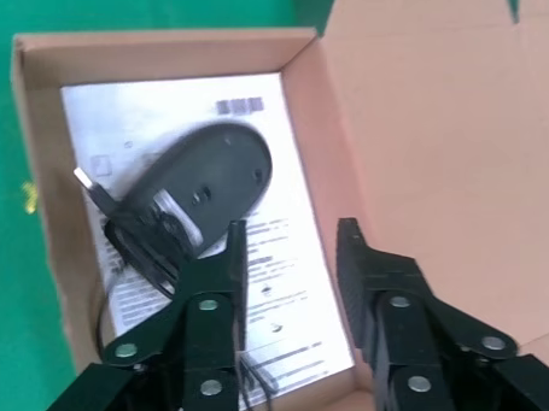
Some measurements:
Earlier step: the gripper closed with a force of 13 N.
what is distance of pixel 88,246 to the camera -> 29.6 cm
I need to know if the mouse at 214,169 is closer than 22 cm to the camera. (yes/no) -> no
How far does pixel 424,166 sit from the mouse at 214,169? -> 14.5 cm
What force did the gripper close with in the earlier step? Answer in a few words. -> A force of 13 N
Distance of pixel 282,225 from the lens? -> 36.4 cm
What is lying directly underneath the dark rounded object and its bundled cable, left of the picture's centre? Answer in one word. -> Paper
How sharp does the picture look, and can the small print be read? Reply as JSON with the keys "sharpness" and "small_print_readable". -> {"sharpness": "slightly blurry", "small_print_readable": false}
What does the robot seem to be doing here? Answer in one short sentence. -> It seems to be packing a computer mouse into a cardboard box or taking it out.
